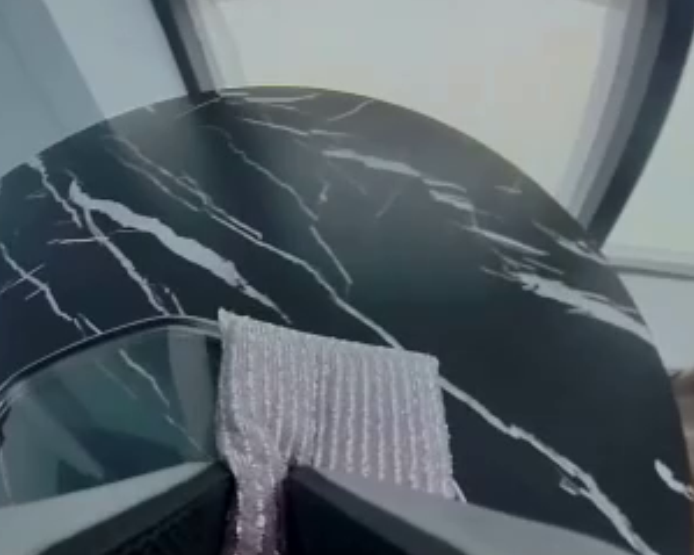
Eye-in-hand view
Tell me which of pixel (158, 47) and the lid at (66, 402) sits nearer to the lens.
The lid at (66, 402)
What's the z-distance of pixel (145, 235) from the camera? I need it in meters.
0.235 m
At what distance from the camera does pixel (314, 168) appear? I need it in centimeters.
27.0 cm
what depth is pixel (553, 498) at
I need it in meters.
0.126 m
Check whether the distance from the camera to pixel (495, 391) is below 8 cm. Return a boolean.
False
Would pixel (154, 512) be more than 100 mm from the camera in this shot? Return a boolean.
False
